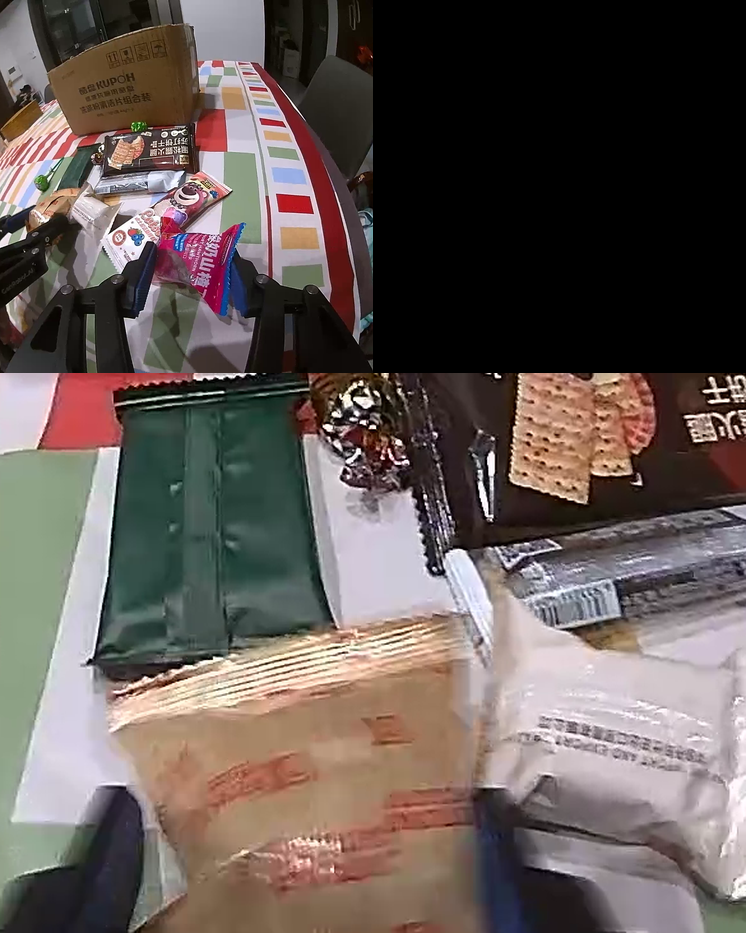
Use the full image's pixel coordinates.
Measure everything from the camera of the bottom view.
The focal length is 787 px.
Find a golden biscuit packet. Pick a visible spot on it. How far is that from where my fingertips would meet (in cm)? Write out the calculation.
Where the fingertips would meet: at (299, 812), depth: about 13.1 cm
Golden biscuit packet: at (312, 762), depth: about 11.0 cm
Forward = object depth - fingertip depth = 11.0 - 13.1 = -2.1 cm
Right of the fingertips: about 0.2 cm
Down from the fingertips: about -1.3 cm
Distance = sqrt(forward^2 + right^2 + down^2) = sqrt((-2.1)^2 + 0.2^2 + (-1.3)^2) = 2.5 cm
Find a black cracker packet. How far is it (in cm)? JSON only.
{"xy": [605, 430], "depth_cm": 18.0}
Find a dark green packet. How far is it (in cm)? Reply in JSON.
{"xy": [209, 532], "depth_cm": 17.9}
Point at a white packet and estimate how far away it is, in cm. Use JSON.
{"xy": [630, 749], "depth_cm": 12.4}
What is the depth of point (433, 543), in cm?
18.1
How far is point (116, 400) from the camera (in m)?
0.207
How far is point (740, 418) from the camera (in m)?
0.183
